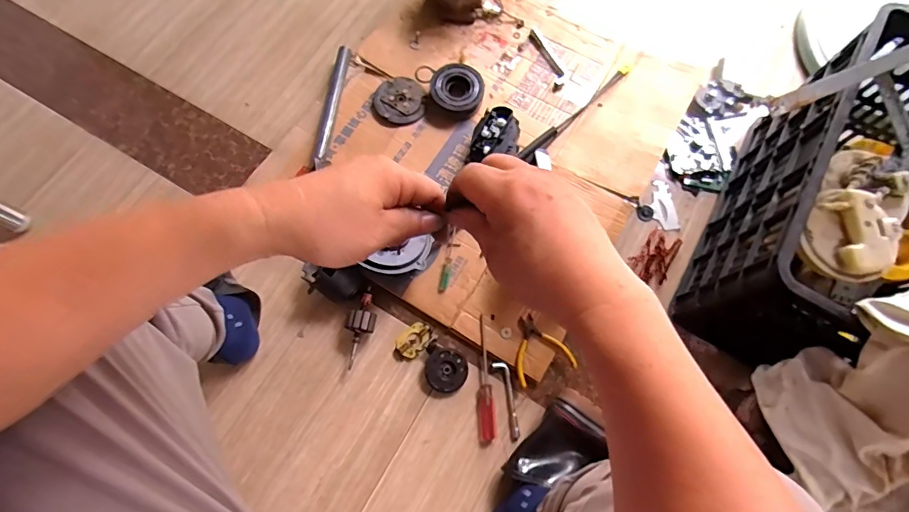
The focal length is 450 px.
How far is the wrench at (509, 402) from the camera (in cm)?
72.4
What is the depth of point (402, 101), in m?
0.864
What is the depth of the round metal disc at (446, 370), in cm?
73.6
